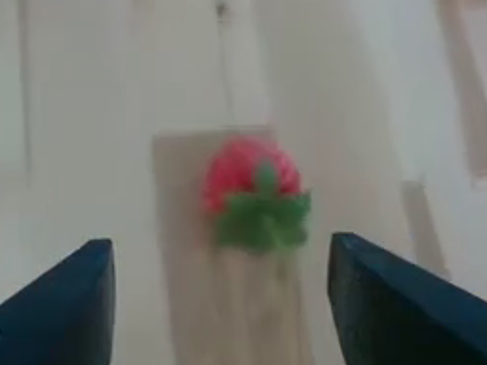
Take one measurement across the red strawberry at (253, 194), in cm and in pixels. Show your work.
Real span ~ 3.3 cm
Opposite edges: (204, 194), (309, 194)
Span in pixels = 309 - 204 = 105 px
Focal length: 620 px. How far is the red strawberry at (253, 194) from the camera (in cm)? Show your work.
Distance from the camera = focal length * real span / span in pixels = 620 * 3.3 / 105 = 19.5 cm
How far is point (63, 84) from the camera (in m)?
0.224
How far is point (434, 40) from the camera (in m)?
0.245
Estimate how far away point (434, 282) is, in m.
0.083
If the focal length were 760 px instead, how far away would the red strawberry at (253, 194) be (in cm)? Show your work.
Distance from the camera = focal length * real span / span in pixels = 760 * 3.3 / 105 = 23.9 cm
